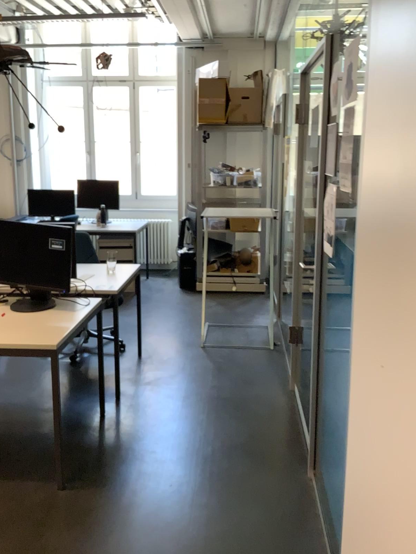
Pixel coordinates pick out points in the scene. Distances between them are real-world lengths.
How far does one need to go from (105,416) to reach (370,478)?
2095mm

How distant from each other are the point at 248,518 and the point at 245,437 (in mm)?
706

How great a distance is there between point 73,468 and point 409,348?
2122mm

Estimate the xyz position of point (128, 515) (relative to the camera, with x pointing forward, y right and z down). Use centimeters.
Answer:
(251, -35, 105)

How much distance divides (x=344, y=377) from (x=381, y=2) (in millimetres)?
1351

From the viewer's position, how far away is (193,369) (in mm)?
4126

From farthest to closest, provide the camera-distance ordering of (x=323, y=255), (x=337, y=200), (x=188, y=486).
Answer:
(x=188, y=486) > (x=323, y=255) > (x=337, y=200)

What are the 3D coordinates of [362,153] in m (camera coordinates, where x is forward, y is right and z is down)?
(1.69, 0.47, -0.38)

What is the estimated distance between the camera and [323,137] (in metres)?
2.49

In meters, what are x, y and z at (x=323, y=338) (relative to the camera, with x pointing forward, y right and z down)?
(2.56, 0.52, 0.28)

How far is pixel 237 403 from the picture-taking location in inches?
142

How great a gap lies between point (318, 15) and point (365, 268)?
11.9ft

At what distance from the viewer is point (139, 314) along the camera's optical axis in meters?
4.33

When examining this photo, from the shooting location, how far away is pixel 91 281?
3741 millimetres

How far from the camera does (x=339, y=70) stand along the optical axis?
2.29 meters

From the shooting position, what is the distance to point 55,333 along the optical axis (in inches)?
104

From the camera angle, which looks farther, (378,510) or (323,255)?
(323,255)

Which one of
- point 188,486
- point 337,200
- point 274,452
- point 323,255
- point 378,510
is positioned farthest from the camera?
point 274,452

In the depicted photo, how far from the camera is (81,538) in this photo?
7.74 feet

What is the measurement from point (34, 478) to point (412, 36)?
2530mm

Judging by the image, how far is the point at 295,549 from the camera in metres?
2.30

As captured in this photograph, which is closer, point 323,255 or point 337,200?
point 337,200
